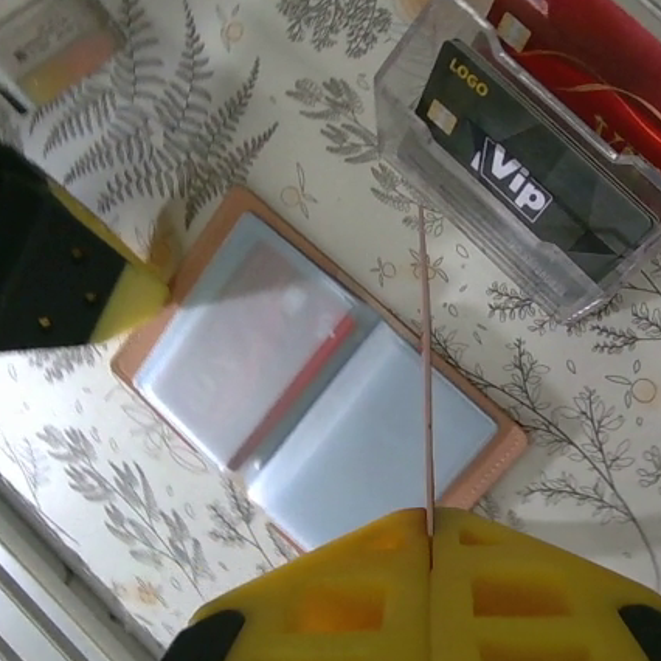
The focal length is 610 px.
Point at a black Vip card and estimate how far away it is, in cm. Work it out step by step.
Position in the image: (477, 118)
Edges: (431, 73), (624, 253)
Span in the image = √((624 − 431)² + (253 − 73)²) = 264 px
Actual span ≈ 8.5 cm
Depth = focal length × actual span ÷ span in the image = 610 × 8.5 ÷ 264 = 19.6 cm
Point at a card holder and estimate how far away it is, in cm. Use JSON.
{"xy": [273, 363], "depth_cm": 24.7}
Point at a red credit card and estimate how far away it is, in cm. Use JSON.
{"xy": [588, 51], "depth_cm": 17.7}
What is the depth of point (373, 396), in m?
0.240
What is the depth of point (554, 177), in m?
0.190
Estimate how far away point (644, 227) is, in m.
0.179
